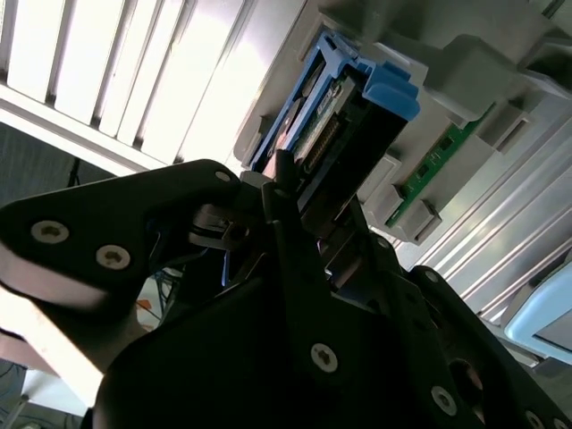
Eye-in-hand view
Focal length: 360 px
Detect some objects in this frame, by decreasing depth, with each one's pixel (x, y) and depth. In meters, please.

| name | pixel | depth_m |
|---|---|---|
| light blue plastic object | [550, 302] | 0.364 |
| green memory module | [454, 138] | 0.292 |
| light blue plastic object | [387, 85] | 0.109 |

